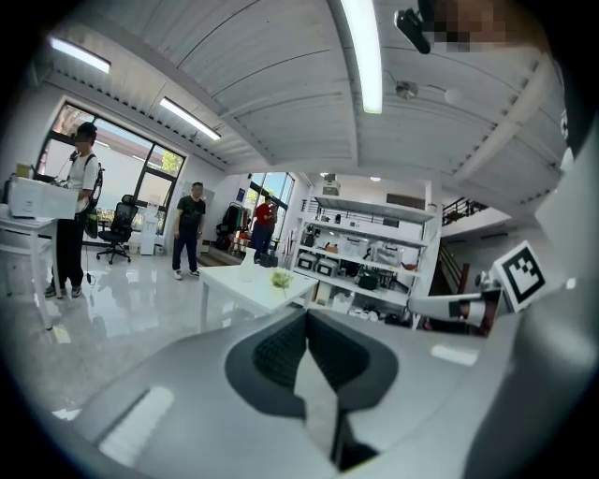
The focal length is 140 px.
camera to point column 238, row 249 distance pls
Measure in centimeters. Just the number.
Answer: 382
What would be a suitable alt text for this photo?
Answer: A fisheye view over a dark gripper shows a bright white room with people, furniture and shelves.
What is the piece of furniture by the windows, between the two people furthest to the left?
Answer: It is a black office chair.
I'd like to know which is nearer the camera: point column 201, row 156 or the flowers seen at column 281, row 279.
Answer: flowers seen at column 281, row 279
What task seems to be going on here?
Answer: Unclear; perhaps testing or demonstrating a gripper
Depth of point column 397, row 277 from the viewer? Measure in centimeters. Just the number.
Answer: 513
